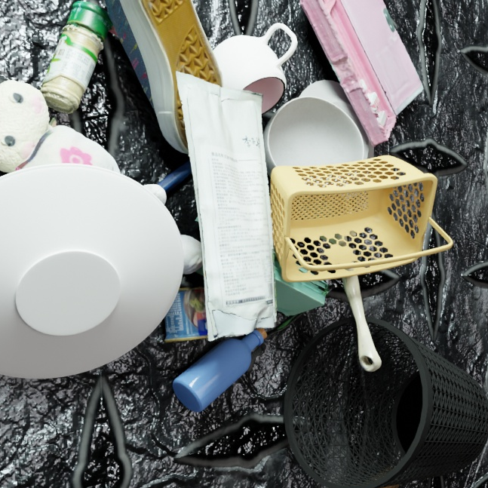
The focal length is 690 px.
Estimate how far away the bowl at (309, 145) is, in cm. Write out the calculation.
Edges: (267, 164), (358, 128)
Actual size parallel to the image plane: about 12.9 cm
Size in pixels = sqrt((358 - 267)^2 + (164 - 128)^2) = 98 px
Depth = focal length * actual size / size in pixels = 690 * 12.9 / 98 = 90.8 cm
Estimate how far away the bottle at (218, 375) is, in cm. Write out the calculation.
Edges: (178, 399), (262, 329)
Actual size parallel to the image plane: about 13.1 cm
Size in pixels = sqrt((262 - 178)^2 + (399 - 329)^2) = 109 px
Depth = focal length * actual size / size in pixels = 690 * 13.1 / 109 = 82.9 cm
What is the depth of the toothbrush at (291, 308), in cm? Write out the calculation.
Edges: (279, 275), (254, 362)
Actual size parallel to the image plane: about 12.1 cm
Size in pixels = sqrt((279 - 254)^2 + (362 - 275)^2) = 91 px
Depth = focal length * actual size / size in pixels = 690 * 12.1 / 91 = 91.7 cm
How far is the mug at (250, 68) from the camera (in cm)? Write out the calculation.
Edges: (269, 27), (269, 109)
Actual size parallel to the image plane: about 9.7 cm
Size in pixels = 109 - 27 = 82 px
Depth = focal length * actual size / size in pixels = 690 * 9.7 / 82 = 81.6 cm
